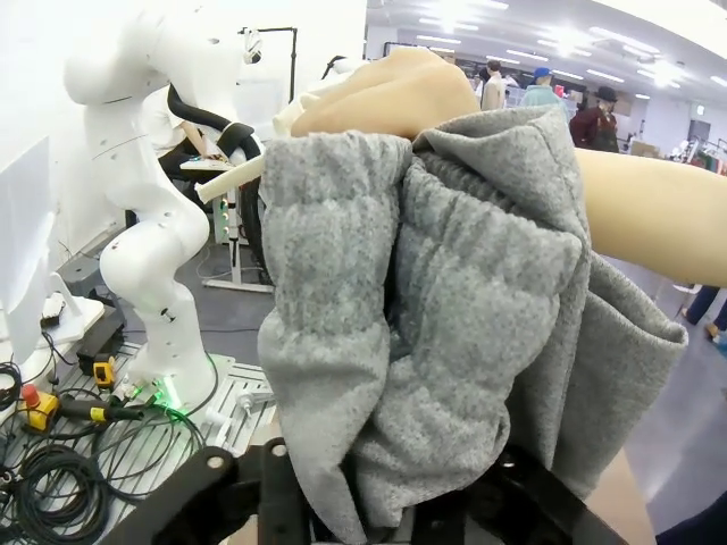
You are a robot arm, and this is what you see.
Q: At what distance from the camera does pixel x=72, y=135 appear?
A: 89.7 inches
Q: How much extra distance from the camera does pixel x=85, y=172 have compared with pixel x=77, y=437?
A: 75.4 inches
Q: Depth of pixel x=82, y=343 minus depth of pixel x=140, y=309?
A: 7.4 inches
